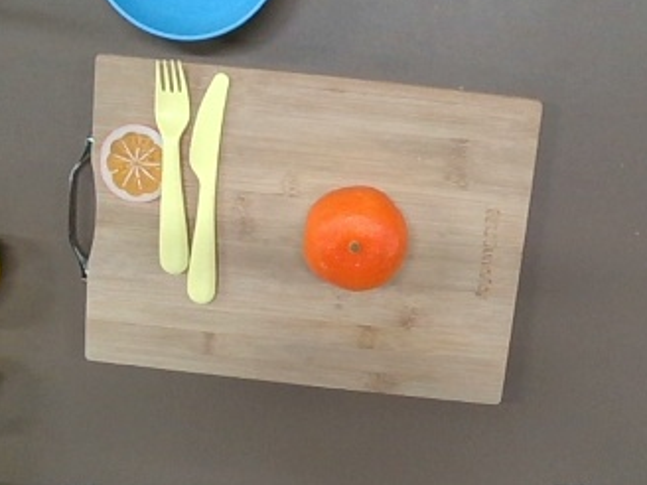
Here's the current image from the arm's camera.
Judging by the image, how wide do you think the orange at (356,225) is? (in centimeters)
7.0 cm
